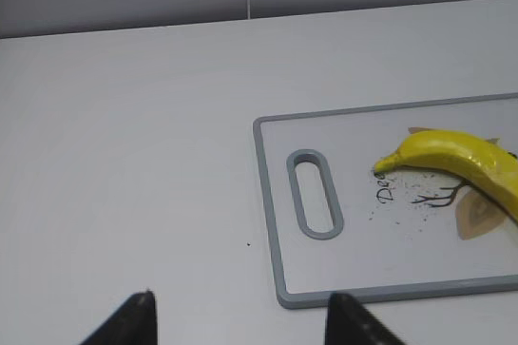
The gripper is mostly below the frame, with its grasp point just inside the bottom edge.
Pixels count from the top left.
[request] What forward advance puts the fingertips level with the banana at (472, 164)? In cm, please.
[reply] The banana at (472, 164): 30.3 centimetres.
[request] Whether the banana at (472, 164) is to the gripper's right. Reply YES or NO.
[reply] YES
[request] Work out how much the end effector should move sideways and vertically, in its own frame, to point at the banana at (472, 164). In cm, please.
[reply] Shift 20.9 centimetres to the right and 4.1 centimetres down.
